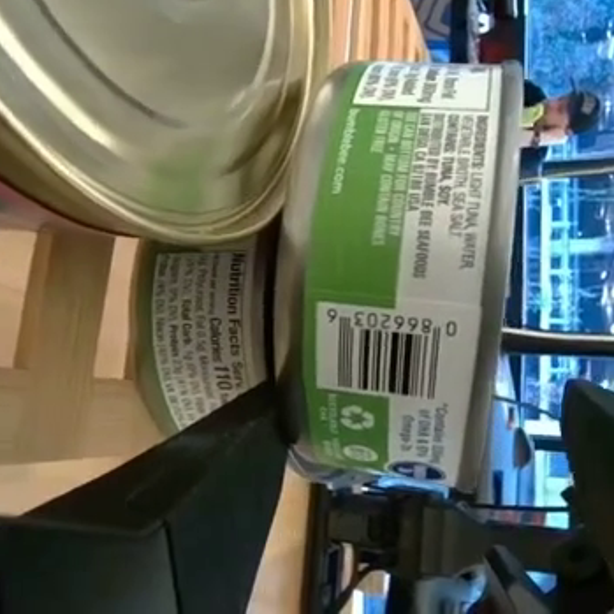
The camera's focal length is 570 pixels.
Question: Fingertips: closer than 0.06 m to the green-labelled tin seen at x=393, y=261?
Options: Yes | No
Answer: Yes

